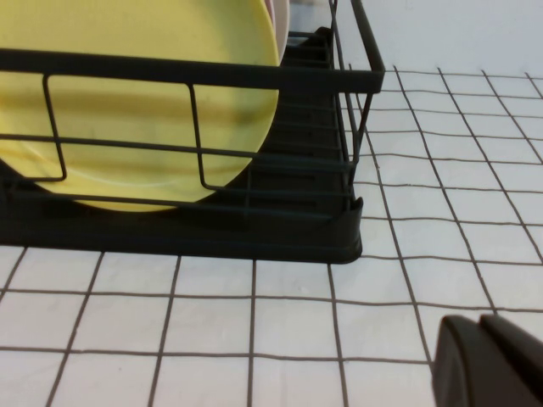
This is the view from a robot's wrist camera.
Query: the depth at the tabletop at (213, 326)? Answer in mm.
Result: That's 311 mm.
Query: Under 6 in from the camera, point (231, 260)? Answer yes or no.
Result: No.
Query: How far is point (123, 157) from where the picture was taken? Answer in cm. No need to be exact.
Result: Looks like 36 cm.
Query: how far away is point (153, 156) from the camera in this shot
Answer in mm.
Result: About 356 mm from the camera.
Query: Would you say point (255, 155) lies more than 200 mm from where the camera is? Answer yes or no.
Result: Yes.
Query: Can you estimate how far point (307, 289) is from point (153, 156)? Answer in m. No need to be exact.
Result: About 0.14 m, straight-line.
